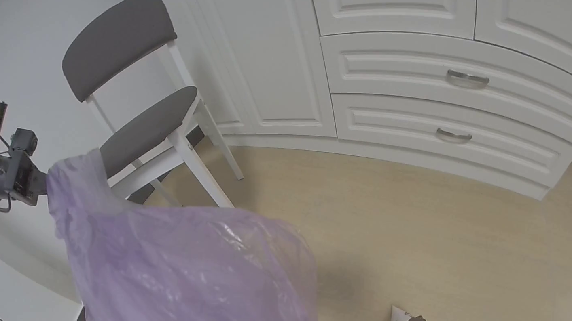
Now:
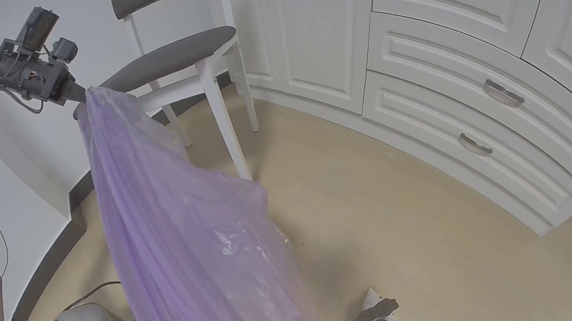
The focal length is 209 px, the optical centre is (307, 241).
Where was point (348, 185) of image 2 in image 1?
[343, 210]
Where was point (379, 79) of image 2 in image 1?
[345, 99]
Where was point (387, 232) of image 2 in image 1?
[394, 246]
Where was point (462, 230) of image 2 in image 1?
[465, 221]
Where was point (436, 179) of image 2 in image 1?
[425, 178]
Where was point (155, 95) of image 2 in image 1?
[141, 173]
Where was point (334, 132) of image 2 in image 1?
[315, 160]
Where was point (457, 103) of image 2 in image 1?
[425, 101]
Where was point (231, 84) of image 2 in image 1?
[205, 137]
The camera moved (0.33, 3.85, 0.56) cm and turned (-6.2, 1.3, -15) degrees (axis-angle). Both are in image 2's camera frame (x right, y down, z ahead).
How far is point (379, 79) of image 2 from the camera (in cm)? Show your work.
Same point in image 1: (345, 99)
Lens distortion: too large to triangulate
Estimated depth ~ 54.0 cm
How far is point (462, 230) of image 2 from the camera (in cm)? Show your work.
Same point in image 1: (465, 221)
Lens distortion: too large to triangulate
Estimated depth ~ 54.5 cm
